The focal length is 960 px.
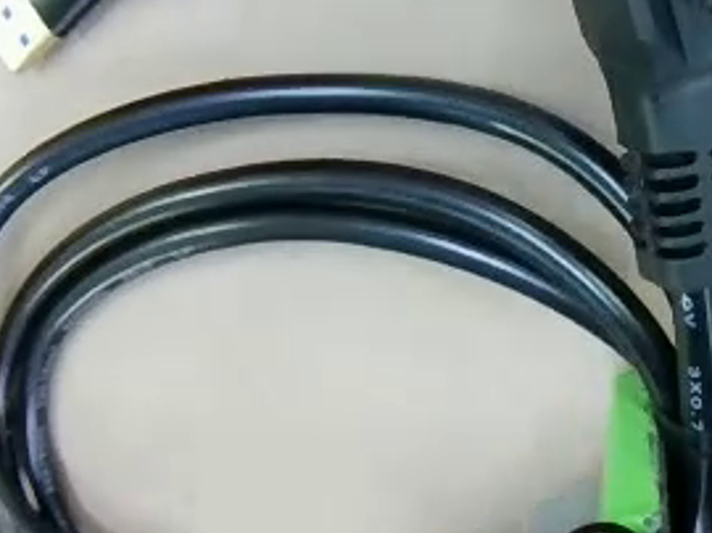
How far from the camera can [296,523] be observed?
0.659 ft

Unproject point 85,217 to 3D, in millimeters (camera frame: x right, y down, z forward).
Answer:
(-52, -9, 180)

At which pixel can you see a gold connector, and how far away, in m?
(27,17), 0.159 m

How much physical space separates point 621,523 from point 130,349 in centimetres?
11.4

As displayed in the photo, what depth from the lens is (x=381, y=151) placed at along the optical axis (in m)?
0.158

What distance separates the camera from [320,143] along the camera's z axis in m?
0.161

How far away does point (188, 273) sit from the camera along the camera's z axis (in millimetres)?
179

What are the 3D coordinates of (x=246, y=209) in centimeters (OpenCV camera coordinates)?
(-1.9, -1.0, 16.4)

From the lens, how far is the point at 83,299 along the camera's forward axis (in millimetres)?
183

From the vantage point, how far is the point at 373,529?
19.6cm

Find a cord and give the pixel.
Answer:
(304, 88)

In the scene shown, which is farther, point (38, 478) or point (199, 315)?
point (38, 478)

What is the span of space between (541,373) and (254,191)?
6.0 centimetres

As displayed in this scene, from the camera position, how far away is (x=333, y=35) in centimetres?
15.2

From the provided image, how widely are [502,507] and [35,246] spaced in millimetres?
106

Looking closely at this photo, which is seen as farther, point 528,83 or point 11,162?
point 11,162

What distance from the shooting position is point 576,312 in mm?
154

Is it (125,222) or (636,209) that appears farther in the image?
(125,222)

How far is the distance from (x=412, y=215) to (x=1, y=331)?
9.5 cm
